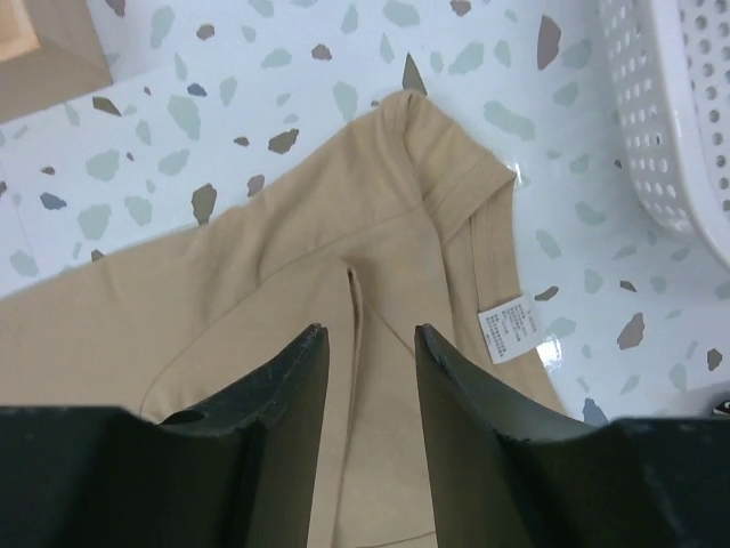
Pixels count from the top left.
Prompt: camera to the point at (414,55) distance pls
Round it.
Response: 24 cm, roughly.

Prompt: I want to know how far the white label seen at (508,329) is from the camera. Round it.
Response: The depth is 26 cm.

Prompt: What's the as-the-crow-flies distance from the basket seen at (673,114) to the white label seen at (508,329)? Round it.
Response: Looks like 14 cm.

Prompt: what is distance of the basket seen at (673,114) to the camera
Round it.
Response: 16 cm from the camera.

